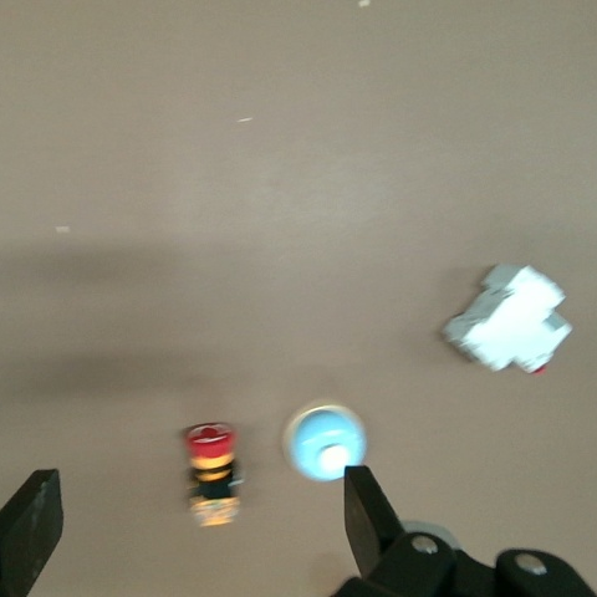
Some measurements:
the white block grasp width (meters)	0.072
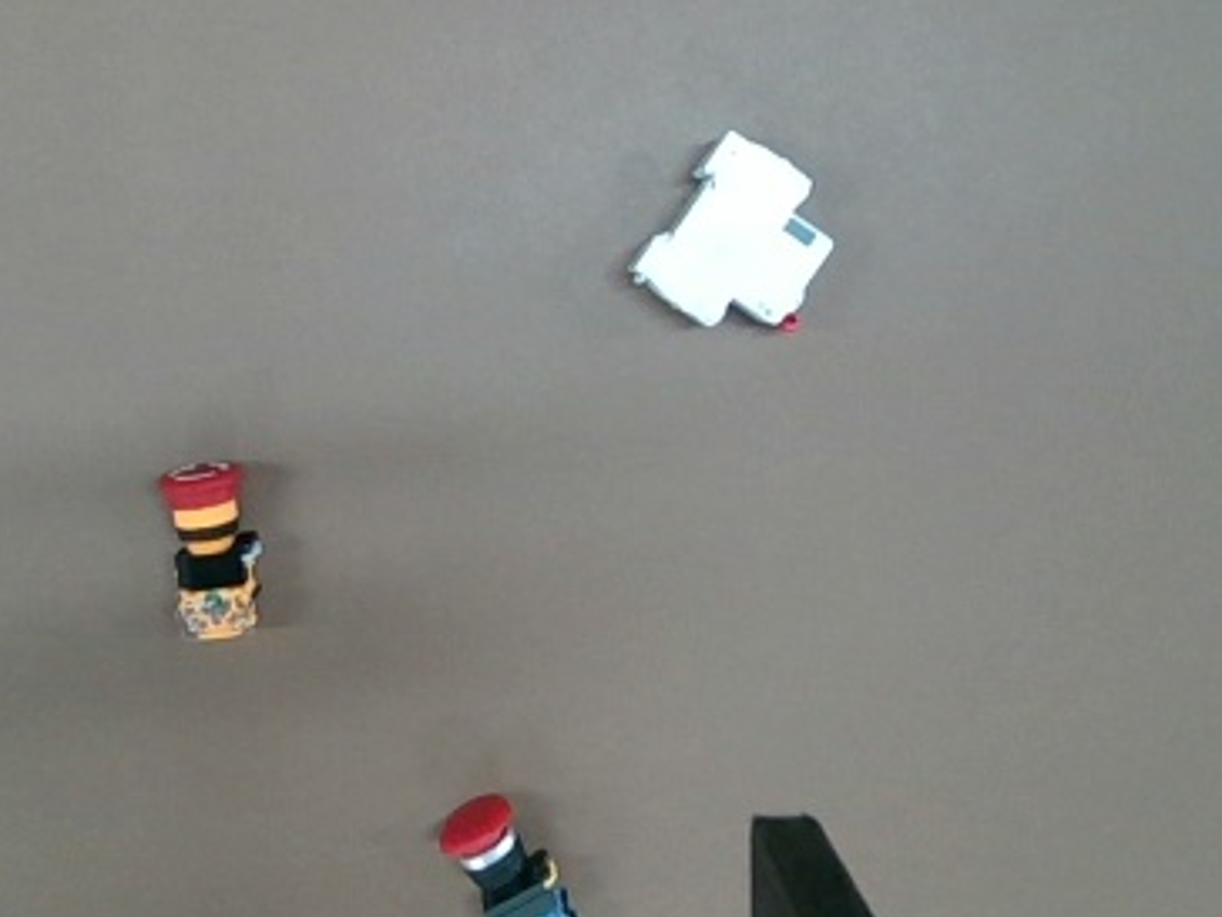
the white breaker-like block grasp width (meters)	0.064
